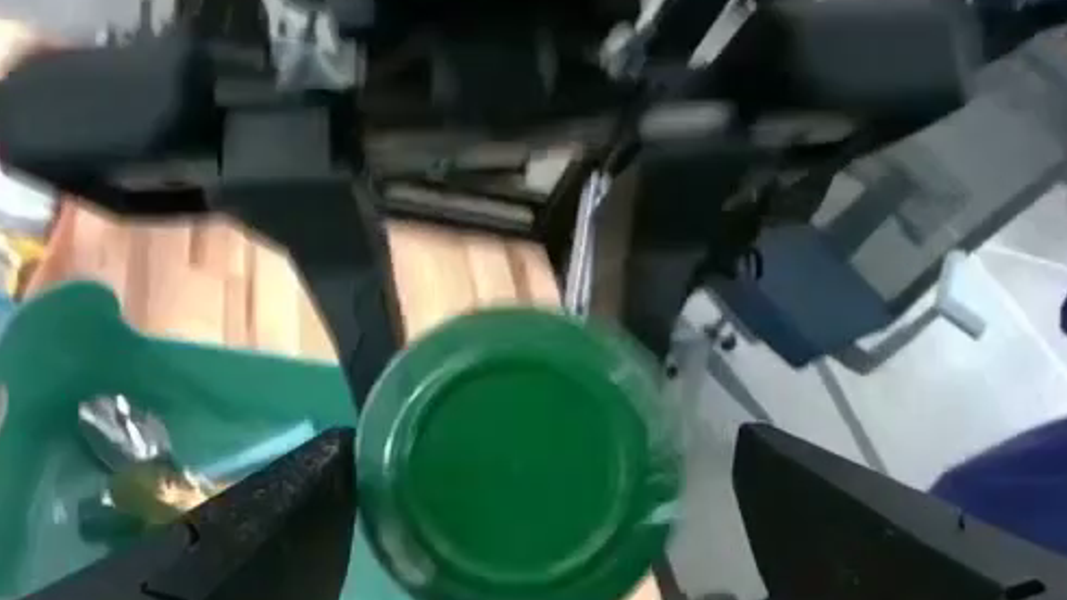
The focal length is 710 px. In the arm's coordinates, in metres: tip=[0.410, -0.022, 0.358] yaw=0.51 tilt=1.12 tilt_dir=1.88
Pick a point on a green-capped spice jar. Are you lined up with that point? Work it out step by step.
Green-capped spice jar: pixel (518, 444)
Going straight down, the gripper lands at: (549, 453)
Offset right in the image ≈ -0.013 m
Offset up in the image ≈ -0.010 m
Image right, in the arm's axes = (cos(yaw), sin(yaw)) = (cos(0.51), sin(0.51)) = (0.873, 0.488)
Image up, in the arm's axes = (-sin(yaw), cos(yaw)) = (-0.488, 0.873)
Move = offset right × image right + offset up × image up = -0.013 × (0.873, 0.488) + (-0.010) × (-0.488, 0.873) = (-0.006, -0.015) m
New position = tip + move = (0.410, -0.022) + (-0.006, -0.015) = (0.404, -0.037) m
Distance to move = √((-0.006)² + (-0.015)²) = 0.016 m
Lined up (within 0.02 m)? 0.016 < 0.02, so yes
